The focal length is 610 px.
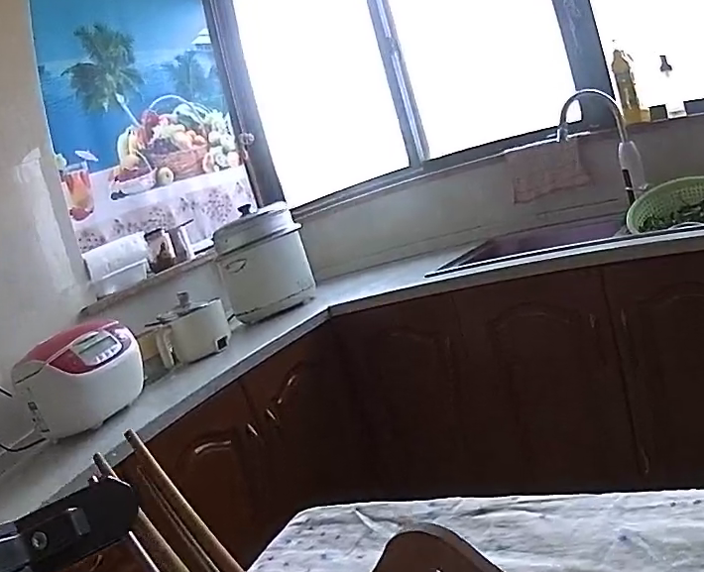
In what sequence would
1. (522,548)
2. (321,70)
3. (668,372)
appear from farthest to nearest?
(321,70), (668,372), (522,548)

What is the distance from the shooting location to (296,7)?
2.338 metres

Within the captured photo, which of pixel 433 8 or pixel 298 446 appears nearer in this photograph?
pixel 298 446

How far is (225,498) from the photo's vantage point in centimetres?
124.2

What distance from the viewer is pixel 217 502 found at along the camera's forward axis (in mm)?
1224

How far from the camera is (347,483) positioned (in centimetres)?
156.5

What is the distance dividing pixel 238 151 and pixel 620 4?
1.535 m

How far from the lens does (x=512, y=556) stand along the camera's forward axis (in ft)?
1.321

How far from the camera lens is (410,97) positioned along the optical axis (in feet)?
7.164

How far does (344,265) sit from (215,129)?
2.625 feet

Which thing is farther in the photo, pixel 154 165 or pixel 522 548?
pixel 154 165

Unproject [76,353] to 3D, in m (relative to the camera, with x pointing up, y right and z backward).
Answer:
(-0.102, -0.604, -1.231)

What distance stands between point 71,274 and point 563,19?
5.448 feet

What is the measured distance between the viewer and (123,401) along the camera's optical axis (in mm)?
1294

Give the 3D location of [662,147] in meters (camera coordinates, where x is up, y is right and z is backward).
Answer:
(0.428, 0.820, -1.526)

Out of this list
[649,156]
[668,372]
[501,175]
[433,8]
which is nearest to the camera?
[668,372]

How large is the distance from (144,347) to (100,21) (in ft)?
4.262

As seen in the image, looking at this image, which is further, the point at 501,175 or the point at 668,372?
the point at 501,175

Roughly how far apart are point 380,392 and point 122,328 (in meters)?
0.695

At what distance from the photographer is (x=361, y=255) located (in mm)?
2250

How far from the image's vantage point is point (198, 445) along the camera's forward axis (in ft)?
4.006

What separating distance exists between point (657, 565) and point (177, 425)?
1030mm

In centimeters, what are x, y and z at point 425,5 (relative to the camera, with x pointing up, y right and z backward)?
(103.6, 19.0, -207.2)
